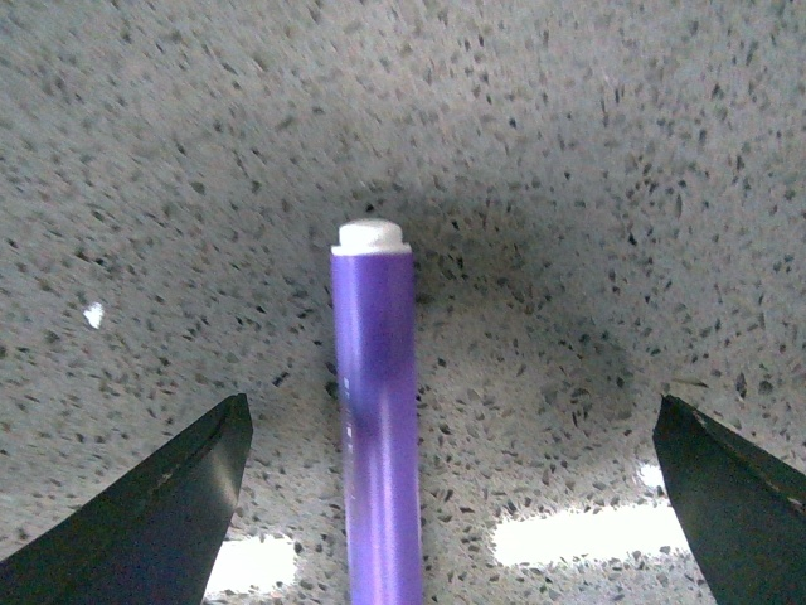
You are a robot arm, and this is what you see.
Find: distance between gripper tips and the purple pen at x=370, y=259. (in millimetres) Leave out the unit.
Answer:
36
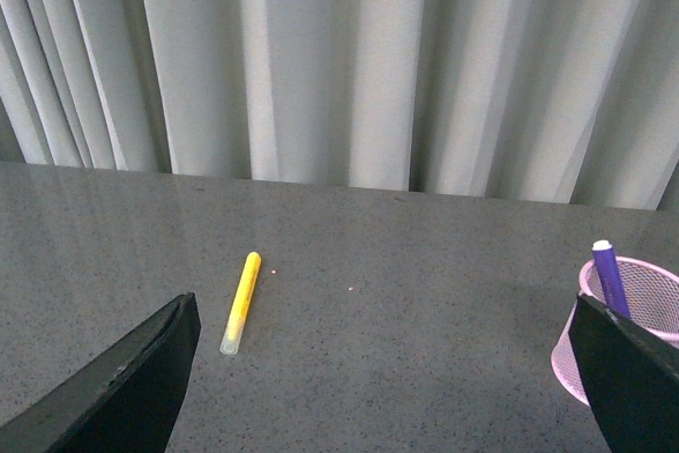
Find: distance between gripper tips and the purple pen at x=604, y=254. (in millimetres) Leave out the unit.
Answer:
331
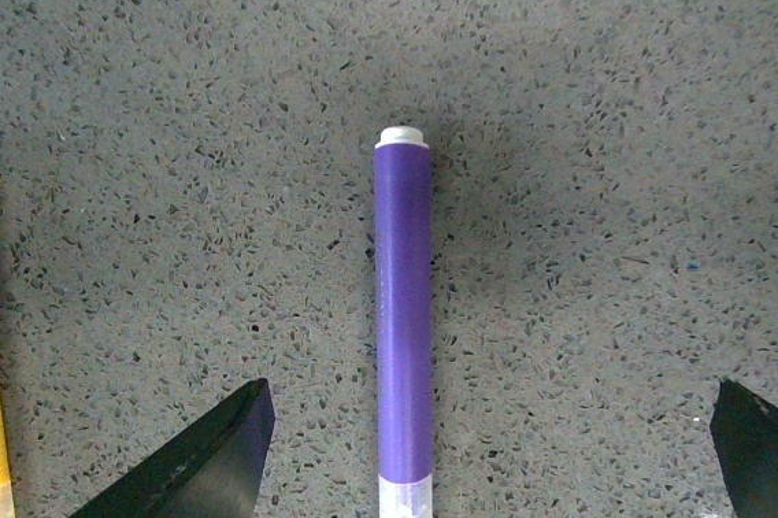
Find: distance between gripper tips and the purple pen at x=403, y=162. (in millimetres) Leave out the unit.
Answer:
73
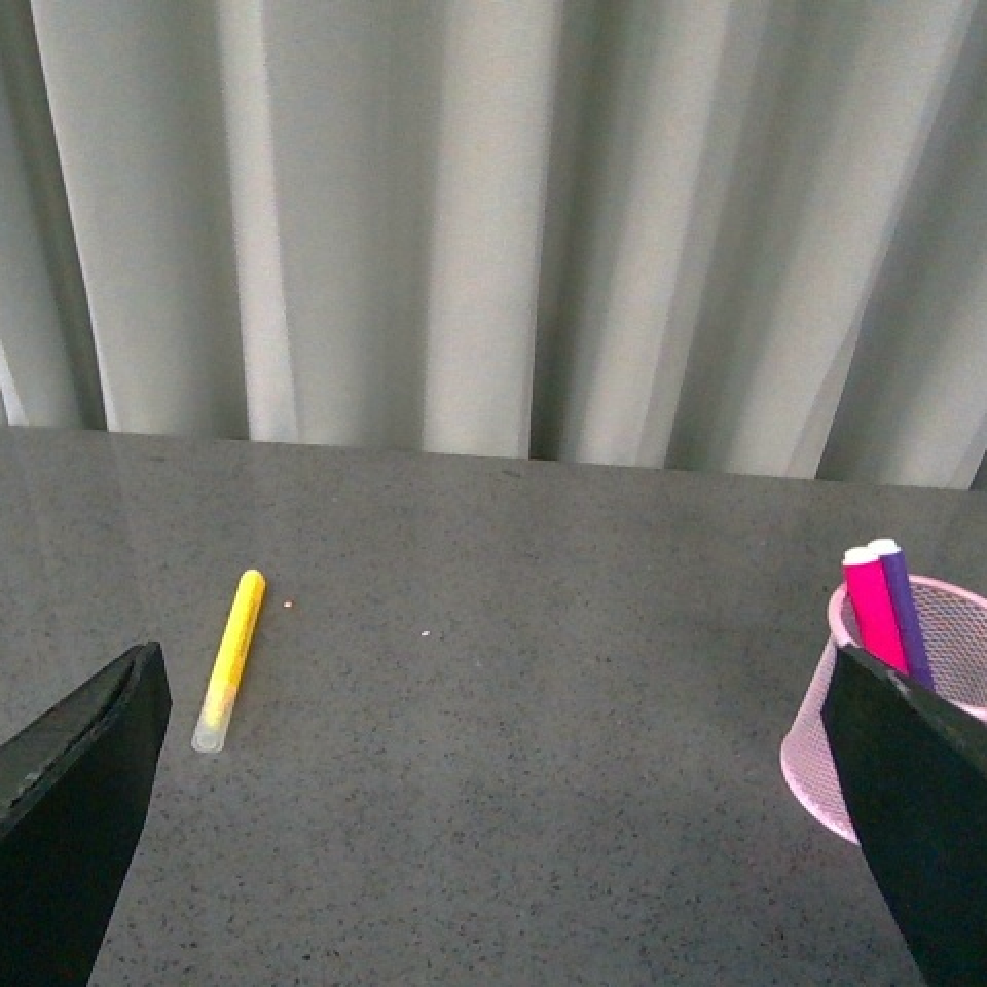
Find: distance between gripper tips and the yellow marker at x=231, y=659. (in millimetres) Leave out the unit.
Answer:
365
